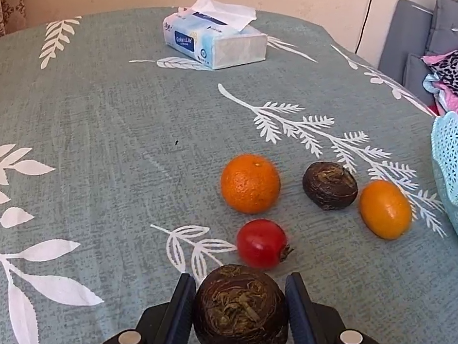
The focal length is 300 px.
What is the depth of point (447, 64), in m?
1.12
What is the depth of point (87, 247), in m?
0.16
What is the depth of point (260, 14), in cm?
50.3
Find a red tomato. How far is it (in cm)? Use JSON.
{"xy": [261, 243], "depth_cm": 16.2}
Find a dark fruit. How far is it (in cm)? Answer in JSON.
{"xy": [240, 312], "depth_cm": 10.3}
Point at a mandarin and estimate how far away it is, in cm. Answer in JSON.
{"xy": [250, 183], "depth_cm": 18.3}
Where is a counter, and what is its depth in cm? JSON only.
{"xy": [73, 155], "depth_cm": 21.4}
